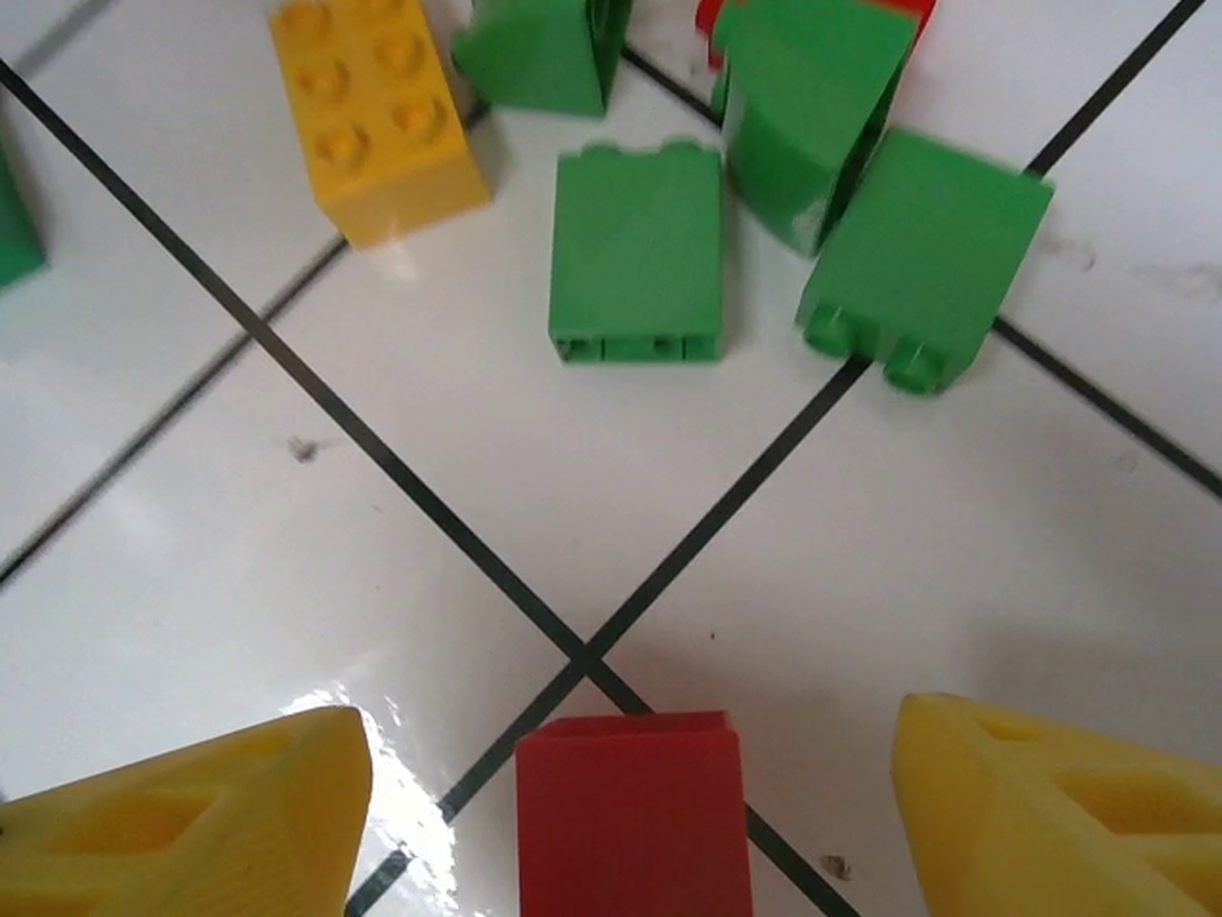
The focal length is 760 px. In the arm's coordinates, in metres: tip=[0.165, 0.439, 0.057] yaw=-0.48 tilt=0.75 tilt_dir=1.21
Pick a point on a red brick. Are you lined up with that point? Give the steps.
Red brick: at (631, 822)
Where the gripper would land if lowered straight down: (636, 738)
Error right in the picture ≈ 0.000 m
Error up in the picture ≈ -0.011 m
Picture right, in the arm's axes = (cos(yaw), sin(yaw)) = (cos(-0.48), sin(-0.48)) = (0.887, -0.462)
Picture up, in the arm's axes = (-sin(yaw), cos(yaw)) = (0.462, 0.887)
Move = error right × picture right + error up × picture up = 0.000 × (0.887, -0.462) + (-0.011) × (0.462, 0.887) = (-0.005, -0.010) m
New position = tip + move = (0.165, 0.439) + (-0.005, -0.010) = (0.160, 0.429) m
Distance to move = √((-0.005)² + (-0.010)²) = 0.011 m
Lined up (within 0.02 m)? 0.011 < 0.02, so yes
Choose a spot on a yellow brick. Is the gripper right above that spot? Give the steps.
Yellow brick: at (373, 115)
Where the gripper would land if lowered straight down: (636, 738)
Error right in the picture ≈ -0.050 m
Error up in the picture ≈ 0.116 m
Picture right, in the arm's axes = (cos(yaw), sin(yaw)) = (cos(-0.48), sin(-0.48)) = (0.887, -0.462)
Picture up, in the arm's axes = (-sin(yaw), cos(yaw)) = (0.462, 0.887)
Move = error right × picture right + error up × picture up = -0.050 × (0.887, -0.462) + 0.116 × (0.462, 0.887) = (0.009, 0.126) m
New position = tip + move = (0.165, 0.439) + (0.009, 0.126) = (0.174, 0.565) m
Distance to move = √(0.009² + 0.126²) = 0.126 m
Lined up (within 0.02 m)? 0.126 ≥ 0.02, so no
